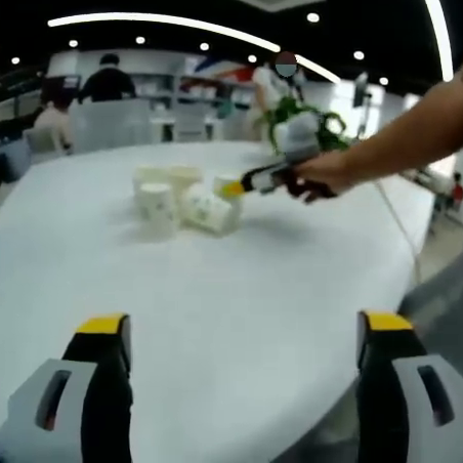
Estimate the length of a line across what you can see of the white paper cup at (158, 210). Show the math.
Real span ≈ 5.3 cm
Edge pixels: (142, 213), (175, 208)
Span in the image = √((175 − 142)² + (213 − 208)²) = 33 px
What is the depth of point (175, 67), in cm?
420.4
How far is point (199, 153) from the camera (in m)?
0.96
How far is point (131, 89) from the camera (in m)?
1.79
